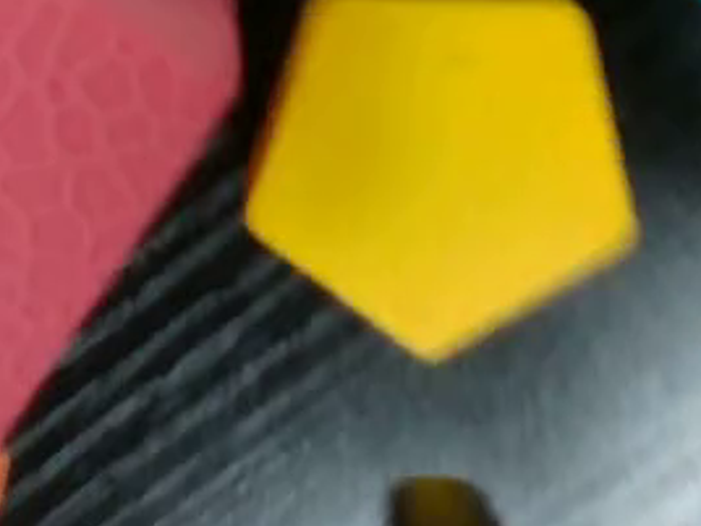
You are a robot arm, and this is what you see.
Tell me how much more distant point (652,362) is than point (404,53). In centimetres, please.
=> 2.3
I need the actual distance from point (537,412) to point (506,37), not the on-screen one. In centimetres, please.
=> 4.4
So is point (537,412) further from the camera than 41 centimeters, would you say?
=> no
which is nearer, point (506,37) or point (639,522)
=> point (506,37)
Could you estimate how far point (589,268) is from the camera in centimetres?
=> 16.4
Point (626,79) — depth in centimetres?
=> 15.7
